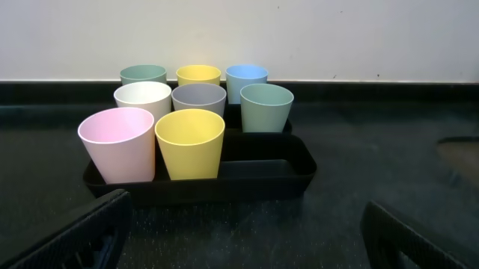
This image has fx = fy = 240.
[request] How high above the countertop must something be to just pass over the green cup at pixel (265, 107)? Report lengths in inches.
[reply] about 3.5 in
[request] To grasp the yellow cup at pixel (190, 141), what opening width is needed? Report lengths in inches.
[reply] about 2.5 in
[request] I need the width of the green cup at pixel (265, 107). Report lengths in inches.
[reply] about 2.6 in
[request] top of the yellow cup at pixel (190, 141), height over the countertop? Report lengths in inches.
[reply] about 3.5 in
